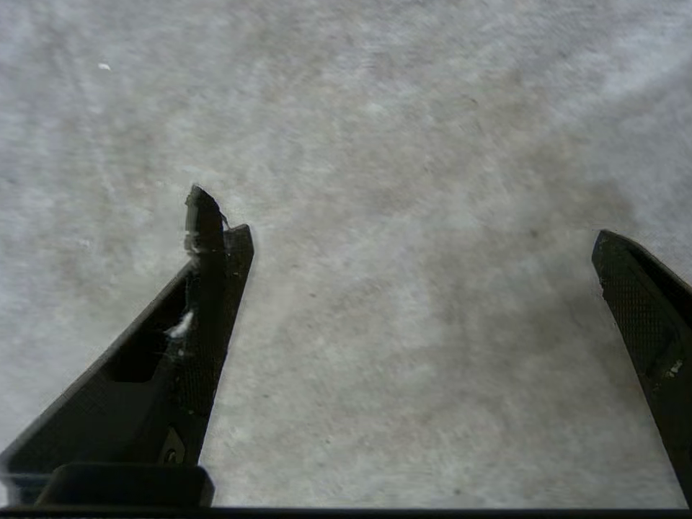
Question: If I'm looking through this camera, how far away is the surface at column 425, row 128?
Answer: 0.292 m

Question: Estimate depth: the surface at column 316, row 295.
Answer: 0.336 m

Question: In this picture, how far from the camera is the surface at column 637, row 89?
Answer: 0.259 m

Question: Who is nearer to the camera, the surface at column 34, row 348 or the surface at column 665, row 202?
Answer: the surface at column 665, row 202

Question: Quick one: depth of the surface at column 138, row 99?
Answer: 0.326 m

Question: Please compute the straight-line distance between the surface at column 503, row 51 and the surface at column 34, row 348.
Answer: 0.414 m

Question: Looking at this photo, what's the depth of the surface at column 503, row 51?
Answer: 0.271 m

